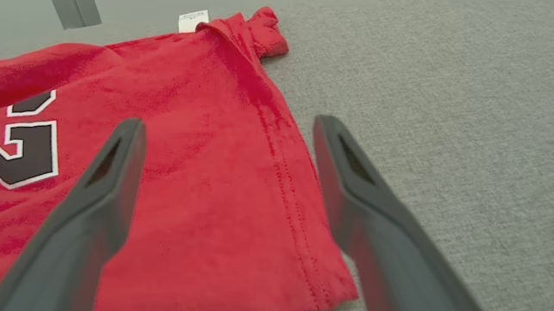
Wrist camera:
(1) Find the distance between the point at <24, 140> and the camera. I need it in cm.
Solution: The camera is 23.1cm from the point at <24, 140>.
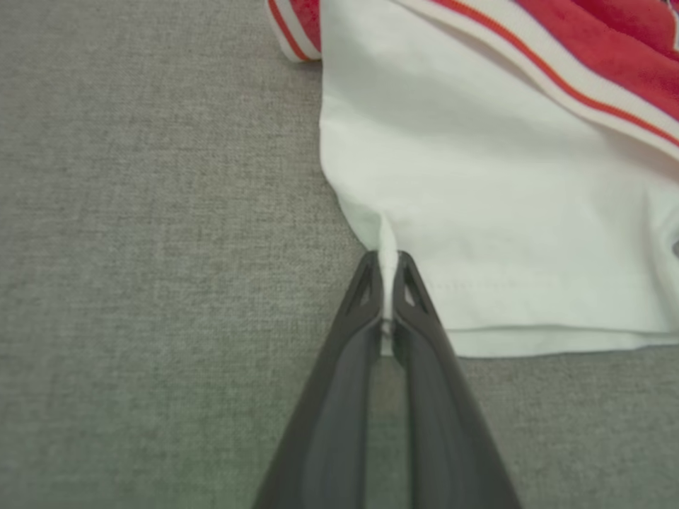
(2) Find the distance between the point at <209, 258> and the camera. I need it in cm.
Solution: The camera is 10.0cm from the point at <209, 258>.
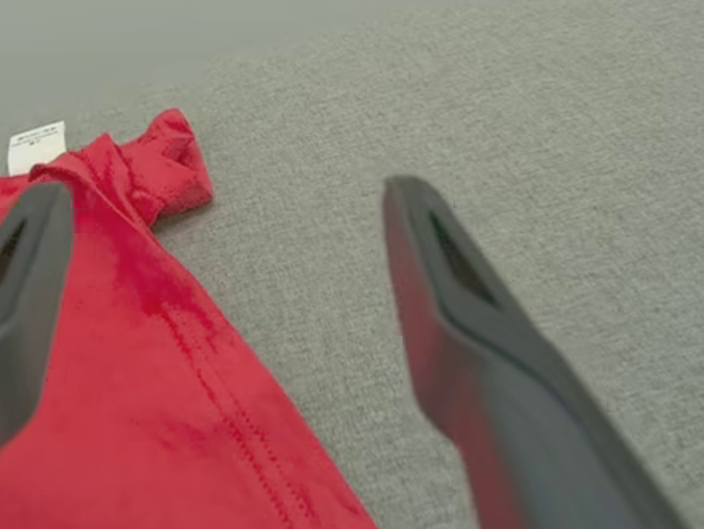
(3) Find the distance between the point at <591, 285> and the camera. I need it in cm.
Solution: The camera is 26.6cm from the point at <591, 285>.
